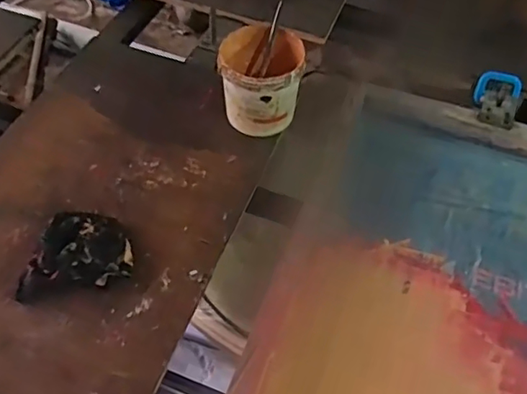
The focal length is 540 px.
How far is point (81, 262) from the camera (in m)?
0.68
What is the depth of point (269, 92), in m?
0.77
